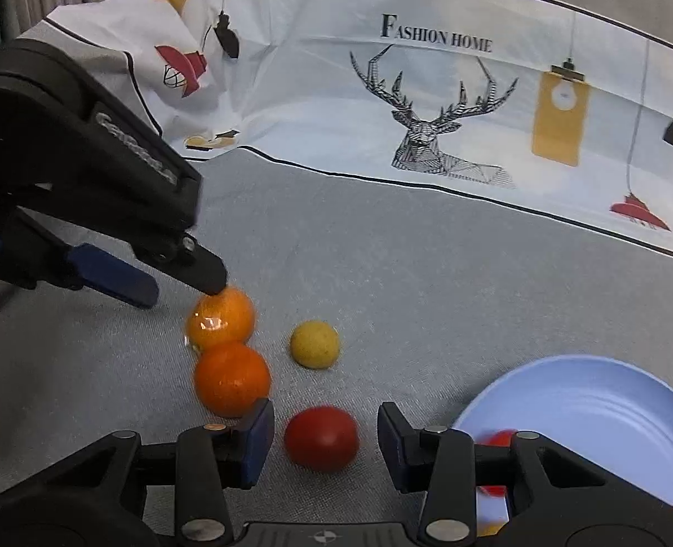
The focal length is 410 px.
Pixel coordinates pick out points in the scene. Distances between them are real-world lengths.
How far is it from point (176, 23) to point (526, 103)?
38.9cm

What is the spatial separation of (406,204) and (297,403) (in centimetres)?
20.0

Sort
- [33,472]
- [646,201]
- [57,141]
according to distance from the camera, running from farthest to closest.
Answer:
[646,201] > [33,472] > [57,141]

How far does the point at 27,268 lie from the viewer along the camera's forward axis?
0.145 metres

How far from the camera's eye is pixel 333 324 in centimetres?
24.1

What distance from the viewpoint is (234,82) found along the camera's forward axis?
0.474m

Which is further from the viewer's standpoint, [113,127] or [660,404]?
[660,404]

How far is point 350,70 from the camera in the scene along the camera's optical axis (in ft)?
1.468

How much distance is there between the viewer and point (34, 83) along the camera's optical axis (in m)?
0.070

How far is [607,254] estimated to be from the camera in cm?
30.2

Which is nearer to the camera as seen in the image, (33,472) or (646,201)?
(33,472)

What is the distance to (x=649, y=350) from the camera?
227 mm

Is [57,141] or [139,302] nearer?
[57,141]

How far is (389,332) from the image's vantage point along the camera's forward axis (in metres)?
0.240

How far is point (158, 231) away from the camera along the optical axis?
0.138m

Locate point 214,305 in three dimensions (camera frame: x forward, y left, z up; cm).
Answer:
(21.1, 6.4, -1.6)

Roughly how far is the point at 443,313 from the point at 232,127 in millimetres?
364

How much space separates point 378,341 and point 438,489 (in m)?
0.168

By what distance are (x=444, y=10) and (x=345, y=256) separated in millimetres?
319

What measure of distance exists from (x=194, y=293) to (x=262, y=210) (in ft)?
0.324

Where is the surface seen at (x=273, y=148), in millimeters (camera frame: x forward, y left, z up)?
(391, 61, 122)

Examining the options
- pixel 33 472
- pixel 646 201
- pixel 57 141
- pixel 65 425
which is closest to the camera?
pixel 57 141

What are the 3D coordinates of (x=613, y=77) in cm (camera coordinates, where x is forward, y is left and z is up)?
(35.6, -31.2, 23.1)
